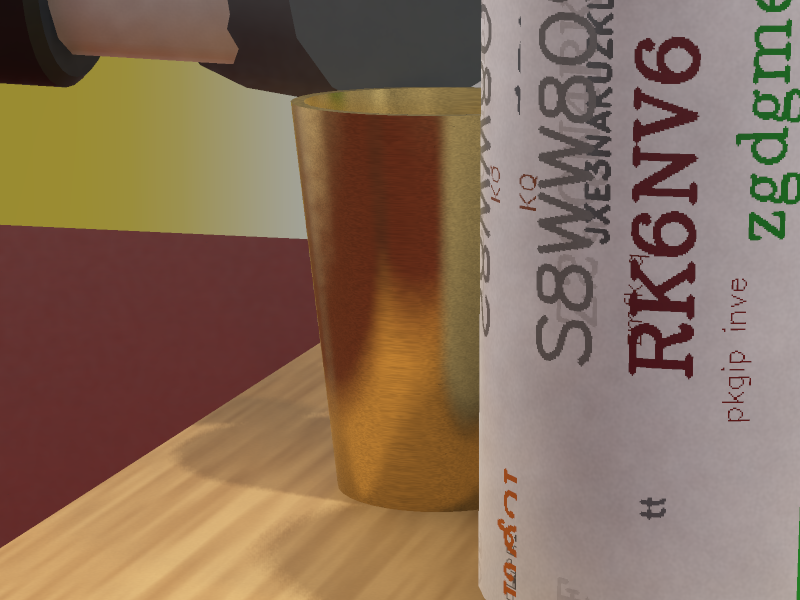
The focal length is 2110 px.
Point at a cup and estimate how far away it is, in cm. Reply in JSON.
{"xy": [397, 287], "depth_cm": 46.8}
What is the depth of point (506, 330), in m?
0.386
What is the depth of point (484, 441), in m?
0.401
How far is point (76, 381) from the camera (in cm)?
388.9
